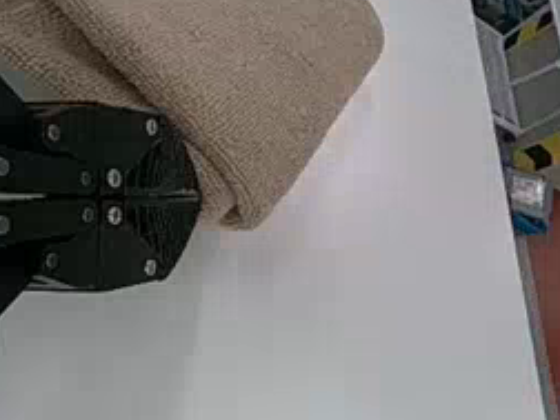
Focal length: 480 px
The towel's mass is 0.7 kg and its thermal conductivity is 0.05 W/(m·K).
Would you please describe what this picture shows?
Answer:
A black gripper is at the edge of a folded tan towel on a smooth white surface, with part of a cluttered floor area visible off to the right.
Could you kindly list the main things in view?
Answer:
In view are a black gripper with metal screws, a brown cloth, a white tabletop, and some items beyond the table's edge, including yellow and black markings.
Compute the norm of the vector from the surface at (481,176) to the smooth white table located at (383,318). Answer in centimeters. Just the number.
Answer:
17.6
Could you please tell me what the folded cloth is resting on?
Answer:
The folded cloth is resting on a white table.
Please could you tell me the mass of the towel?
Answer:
The towel's mass is 0.7 kg.
So how far away from us is the smooth white table located at (383,318) in this picture? Answer in centimeters. Just the number.
Answer:
28.7
